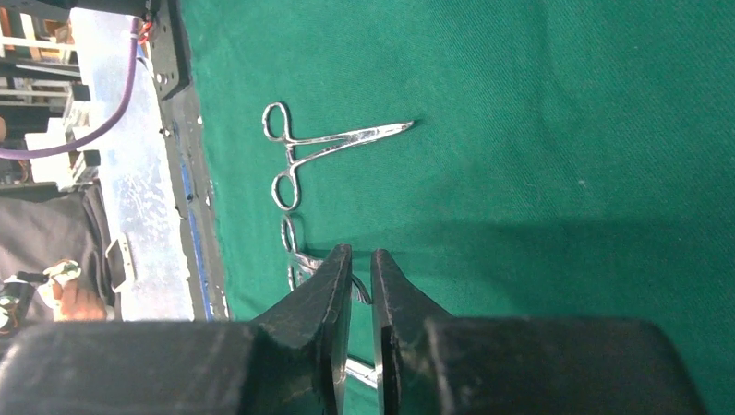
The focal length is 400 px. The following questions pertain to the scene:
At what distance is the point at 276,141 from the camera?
24.1cm

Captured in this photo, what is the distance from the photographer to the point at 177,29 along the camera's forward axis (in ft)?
1.099

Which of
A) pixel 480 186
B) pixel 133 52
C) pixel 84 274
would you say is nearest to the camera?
pixel 480 186

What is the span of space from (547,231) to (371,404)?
13.7 cm

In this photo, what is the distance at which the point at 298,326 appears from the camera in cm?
7.5

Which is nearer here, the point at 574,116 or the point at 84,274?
the point at 574,116

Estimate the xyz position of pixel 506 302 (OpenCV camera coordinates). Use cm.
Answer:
(4.9, 3.3, 14.0)

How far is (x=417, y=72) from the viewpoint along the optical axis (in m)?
0.154

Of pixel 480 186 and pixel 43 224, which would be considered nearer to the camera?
pixel 480 186

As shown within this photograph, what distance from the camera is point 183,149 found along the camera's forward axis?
374 mm

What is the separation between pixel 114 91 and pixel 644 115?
657mm

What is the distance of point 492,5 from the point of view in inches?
5.02

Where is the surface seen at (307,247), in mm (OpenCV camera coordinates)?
(-35, 24, 234)

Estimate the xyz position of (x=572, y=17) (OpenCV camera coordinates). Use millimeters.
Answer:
(57, -53, 111)

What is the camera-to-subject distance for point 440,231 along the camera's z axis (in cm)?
15.7

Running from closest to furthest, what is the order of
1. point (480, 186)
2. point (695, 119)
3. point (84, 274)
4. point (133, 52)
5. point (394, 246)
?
1. point (695, 119)
2. point (480, 186)
3. point (394, 246)
4. point (133, 52)
5. point (84, 274)

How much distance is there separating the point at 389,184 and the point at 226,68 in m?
0.174

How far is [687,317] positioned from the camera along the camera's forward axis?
0.101 meters

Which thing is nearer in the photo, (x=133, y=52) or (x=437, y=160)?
(x=437, y=160)

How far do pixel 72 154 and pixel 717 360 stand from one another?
3.436ft

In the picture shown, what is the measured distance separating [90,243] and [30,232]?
12.1 cm

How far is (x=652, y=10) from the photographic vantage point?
0.318 ft

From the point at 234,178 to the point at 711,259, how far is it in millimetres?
271
